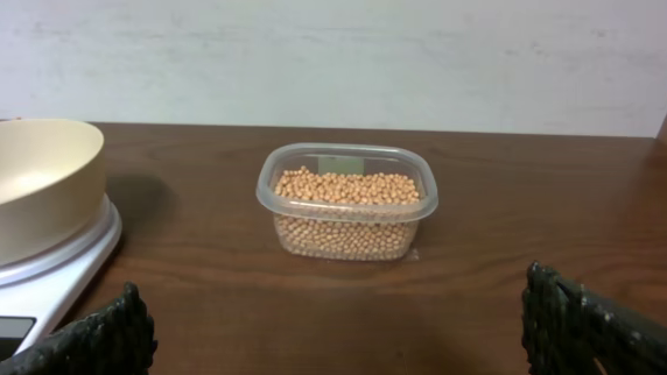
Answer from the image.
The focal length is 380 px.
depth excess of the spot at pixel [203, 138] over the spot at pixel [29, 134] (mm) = 217
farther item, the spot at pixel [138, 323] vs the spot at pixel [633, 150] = spot at pixel [633, 150]
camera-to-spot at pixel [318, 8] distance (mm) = 525
